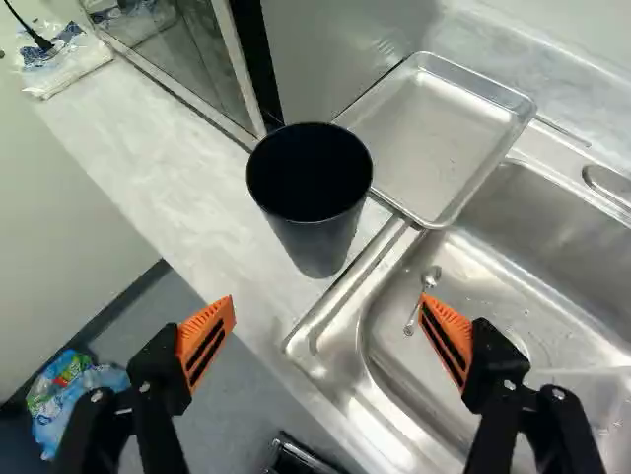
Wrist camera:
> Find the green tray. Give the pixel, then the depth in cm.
not visible
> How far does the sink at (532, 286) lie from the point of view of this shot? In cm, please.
roughly 47.6 centimetres
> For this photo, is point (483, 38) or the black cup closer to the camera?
the black cup
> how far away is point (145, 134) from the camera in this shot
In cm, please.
roughly 39.6 centimetres
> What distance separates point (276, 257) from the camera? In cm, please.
roughly 31.6 centimetres
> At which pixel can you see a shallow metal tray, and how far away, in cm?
(439, 138), 38.4 centimetres
